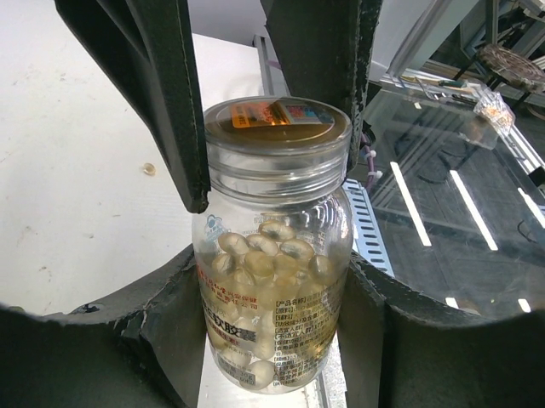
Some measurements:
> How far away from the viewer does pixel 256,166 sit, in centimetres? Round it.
The camera is 7 centimetres from pixel 256,166.
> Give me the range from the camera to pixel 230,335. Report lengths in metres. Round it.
Its depth is about 0.10 metres.
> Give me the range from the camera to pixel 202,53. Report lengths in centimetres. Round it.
Approximately 52 centimetres.
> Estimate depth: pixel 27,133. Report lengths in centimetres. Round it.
Somewhere near 34 centimetres.
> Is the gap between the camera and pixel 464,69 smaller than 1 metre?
no
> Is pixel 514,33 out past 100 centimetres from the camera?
yes
